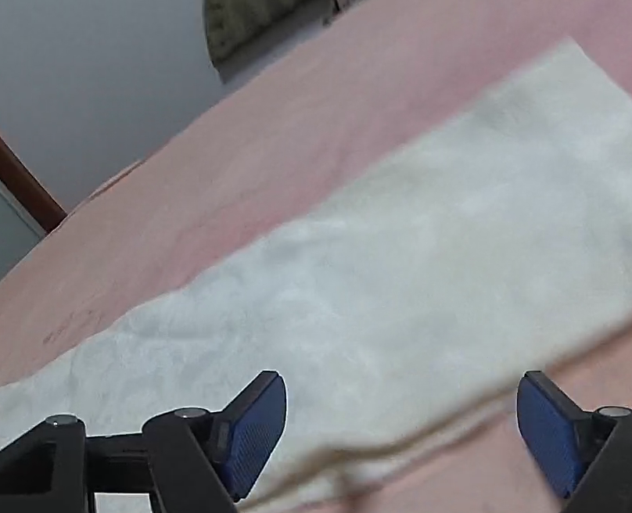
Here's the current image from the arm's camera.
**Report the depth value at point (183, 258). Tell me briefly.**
Estimated at 1.7 feet.

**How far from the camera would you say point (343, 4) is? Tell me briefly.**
4.1 feet or so.

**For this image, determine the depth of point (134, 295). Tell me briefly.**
Its depth is about 1.7 feet.

